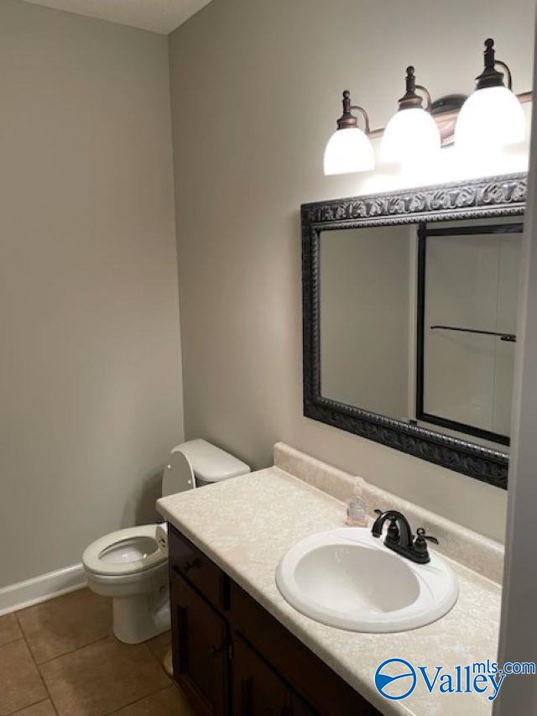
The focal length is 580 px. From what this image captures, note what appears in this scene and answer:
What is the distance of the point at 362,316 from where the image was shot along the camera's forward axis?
188cm

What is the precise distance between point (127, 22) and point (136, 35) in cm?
8

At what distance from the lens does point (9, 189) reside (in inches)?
98.0

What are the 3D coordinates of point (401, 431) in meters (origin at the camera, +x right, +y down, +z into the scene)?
(0.40, 0.22, 1.76)

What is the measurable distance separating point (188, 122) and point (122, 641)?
2348 mm

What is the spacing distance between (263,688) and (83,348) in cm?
175

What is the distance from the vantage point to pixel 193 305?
2879mm

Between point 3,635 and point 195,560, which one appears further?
point 3,635

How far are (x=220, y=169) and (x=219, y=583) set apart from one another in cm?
169

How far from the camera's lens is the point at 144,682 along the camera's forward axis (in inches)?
89.3

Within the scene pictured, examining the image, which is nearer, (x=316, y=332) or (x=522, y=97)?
(x=522, y=97)

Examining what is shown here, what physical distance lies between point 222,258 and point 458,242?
1274 mm

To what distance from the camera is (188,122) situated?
2.72 m

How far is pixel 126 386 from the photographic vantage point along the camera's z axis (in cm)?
291

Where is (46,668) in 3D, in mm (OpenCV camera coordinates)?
(-896, 1254, 2338)

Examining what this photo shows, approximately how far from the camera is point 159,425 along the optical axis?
305 centimetres

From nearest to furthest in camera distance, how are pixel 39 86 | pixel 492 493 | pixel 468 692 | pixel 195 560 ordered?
pixel 468 692 → pixel 492 493 → pixel 195 560 → pixel 39 86

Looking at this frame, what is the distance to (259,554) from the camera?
1.65 metres

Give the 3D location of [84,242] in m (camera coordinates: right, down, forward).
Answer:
(-0.86, -0.54, 2.70)

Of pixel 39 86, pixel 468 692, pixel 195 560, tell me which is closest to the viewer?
pixel 468 692

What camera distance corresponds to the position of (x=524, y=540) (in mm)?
648

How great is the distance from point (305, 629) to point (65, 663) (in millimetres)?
1528

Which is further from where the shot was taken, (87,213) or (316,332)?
(87,213)
